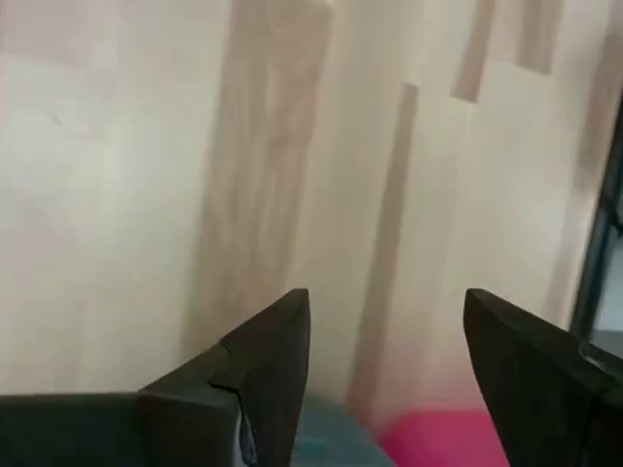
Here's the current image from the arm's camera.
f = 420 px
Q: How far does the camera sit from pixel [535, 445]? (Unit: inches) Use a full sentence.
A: The camera is separated from pixel [535, 445] by 2.7 inches.
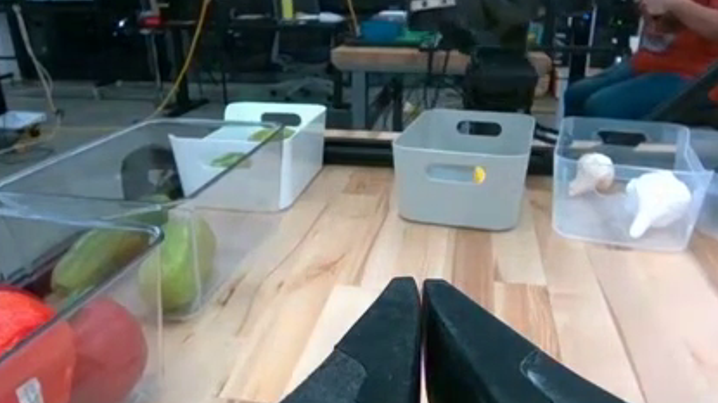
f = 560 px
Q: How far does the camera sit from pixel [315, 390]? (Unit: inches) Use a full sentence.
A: The camera is separated from pixel [315, 390] by 2.5 inches.
